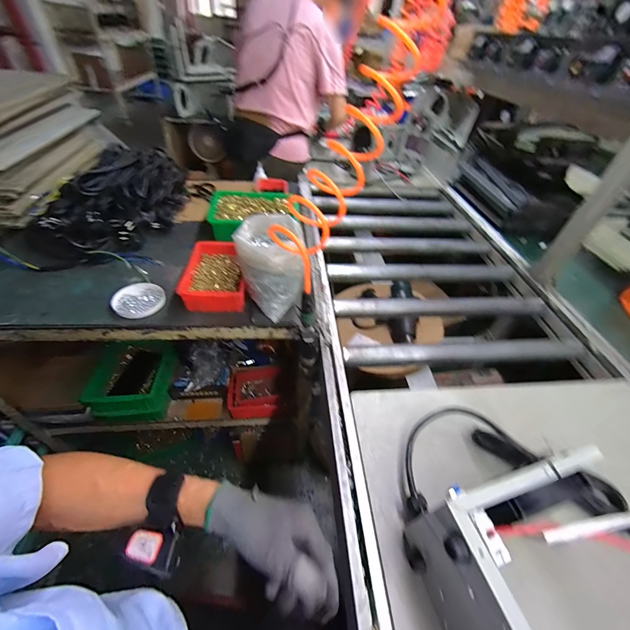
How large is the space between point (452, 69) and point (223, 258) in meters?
1.44

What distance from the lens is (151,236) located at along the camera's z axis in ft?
2.77

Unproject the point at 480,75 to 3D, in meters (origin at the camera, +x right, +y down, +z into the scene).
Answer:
(0.626, -0.907, 1.112)

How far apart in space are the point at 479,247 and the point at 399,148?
77.2 cm

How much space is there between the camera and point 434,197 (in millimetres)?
1358

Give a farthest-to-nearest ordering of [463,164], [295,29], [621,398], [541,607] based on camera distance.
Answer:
[463,164]
[295,29]
[621,398]
[541,607]

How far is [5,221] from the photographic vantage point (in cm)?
81.4

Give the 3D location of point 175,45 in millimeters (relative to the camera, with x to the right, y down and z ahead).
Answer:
(-736, -1422, 1551)

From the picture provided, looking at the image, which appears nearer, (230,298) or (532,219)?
(230,298)

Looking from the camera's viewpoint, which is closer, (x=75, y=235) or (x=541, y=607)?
(x=541, y=607)

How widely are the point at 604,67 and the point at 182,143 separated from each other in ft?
6.78

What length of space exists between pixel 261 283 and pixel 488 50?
119.3cm

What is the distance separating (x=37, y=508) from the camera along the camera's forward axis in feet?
0.99

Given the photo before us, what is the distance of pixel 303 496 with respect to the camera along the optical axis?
1.12m

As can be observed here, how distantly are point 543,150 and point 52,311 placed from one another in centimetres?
183.2

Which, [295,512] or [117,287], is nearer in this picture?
[295,512]

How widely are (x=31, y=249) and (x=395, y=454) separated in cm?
98.9

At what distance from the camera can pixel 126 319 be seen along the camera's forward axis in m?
0.62

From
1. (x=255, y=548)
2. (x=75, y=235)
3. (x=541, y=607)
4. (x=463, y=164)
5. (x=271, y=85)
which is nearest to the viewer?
(x=255, y=548)

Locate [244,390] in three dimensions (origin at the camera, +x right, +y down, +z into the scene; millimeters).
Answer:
(-226, 243, 940)

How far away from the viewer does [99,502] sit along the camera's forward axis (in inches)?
12.84

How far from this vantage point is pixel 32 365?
79.4cm

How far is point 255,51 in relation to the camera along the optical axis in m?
1.09
